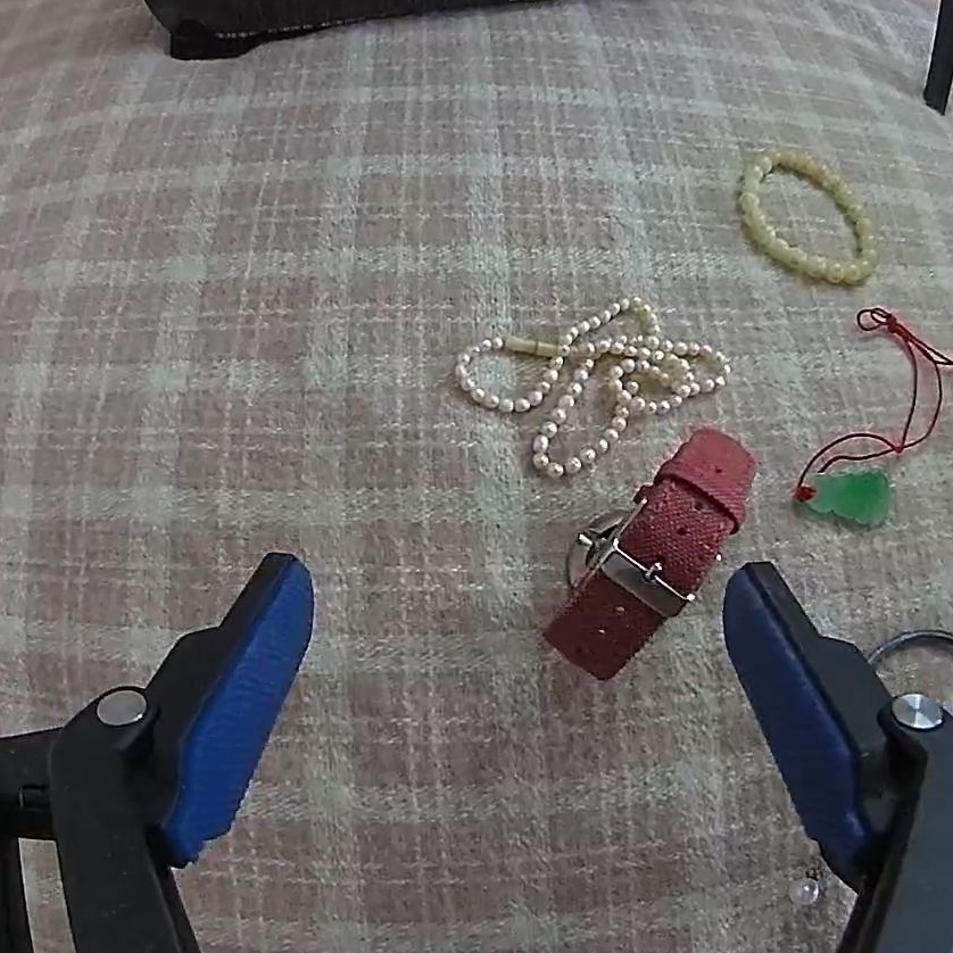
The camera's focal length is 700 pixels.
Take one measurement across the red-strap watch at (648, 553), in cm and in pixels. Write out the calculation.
Actual span ≈ 6.2 cm
Endpoints: (553, 648), (751, 454)
Apparent span = √((751 − 553)² + (648 − 454)²) = 277 px
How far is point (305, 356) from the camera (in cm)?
19.9
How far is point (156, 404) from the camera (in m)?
0.187
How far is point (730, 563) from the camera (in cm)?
18.5
